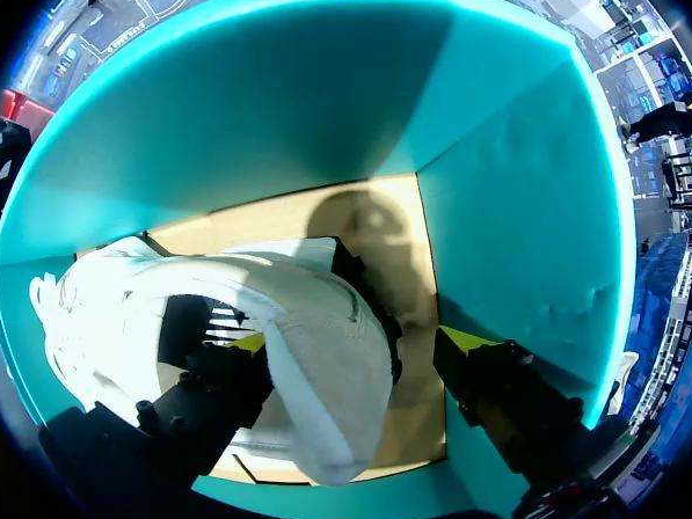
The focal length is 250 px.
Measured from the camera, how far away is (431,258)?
0.529ft

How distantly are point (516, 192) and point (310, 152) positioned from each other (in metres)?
0.078

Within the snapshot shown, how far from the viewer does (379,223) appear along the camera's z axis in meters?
0.156

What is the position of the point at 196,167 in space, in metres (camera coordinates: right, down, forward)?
(-0.056, -0.033, 0.074)

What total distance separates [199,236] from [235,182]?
71 millimetres

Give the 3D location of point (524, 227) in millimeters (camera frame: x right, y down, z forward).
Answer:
(61, -10, 67)

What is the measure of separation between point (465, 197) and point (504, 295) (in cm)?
4.9

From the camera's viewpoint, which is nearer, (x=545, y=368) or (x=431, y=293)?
(x=545, y=368)

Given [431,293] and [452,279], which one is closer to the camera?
[452,279]

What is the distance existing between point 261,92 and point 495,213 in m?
0.090

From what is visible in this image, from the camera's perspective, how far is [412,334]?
0.166 meters

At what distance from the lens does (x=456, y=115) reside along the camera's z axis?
68mm

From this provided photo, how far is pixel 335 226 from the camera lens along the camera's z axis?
0.155m

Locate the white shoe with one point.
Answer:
[321,371]

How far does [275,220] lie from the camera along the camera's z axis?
0.152 meters

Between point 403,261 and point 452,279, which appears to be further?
point 403,261

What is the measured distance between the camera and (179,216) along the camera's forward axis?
133 millimetres

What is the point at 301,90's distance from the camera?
4.7 cm
